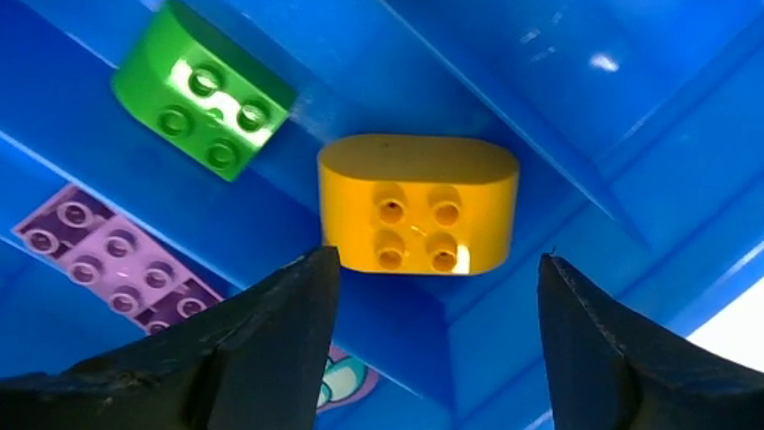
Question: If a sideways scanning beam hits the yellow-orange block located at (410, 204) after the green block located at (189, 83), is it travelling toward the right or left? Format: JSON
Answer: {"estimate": "right"}

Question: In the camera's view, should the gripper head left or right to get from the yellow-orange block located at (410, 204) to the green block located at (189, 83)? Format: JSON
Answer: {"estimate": "left"}

